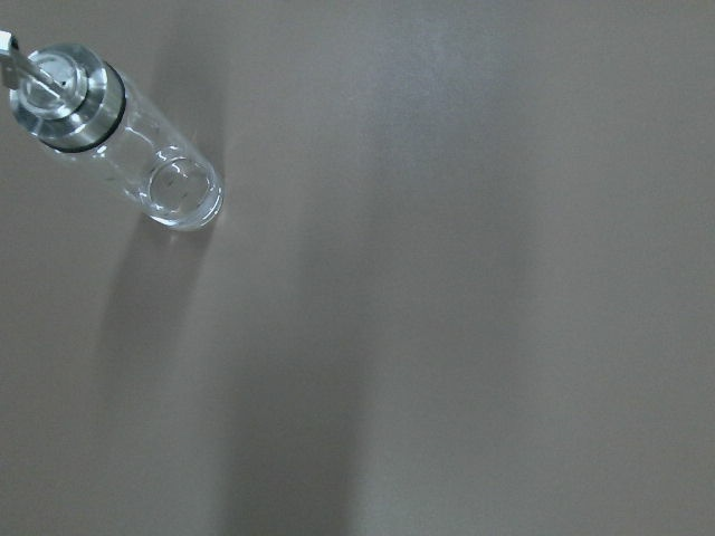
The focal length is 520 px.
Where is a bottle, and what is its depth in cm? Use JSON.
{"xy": [78, 105], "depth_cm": 24.7}
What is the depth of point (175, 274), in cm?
40.2
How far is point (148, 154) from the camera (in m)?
0.30
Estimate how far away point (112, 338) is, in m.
0.40
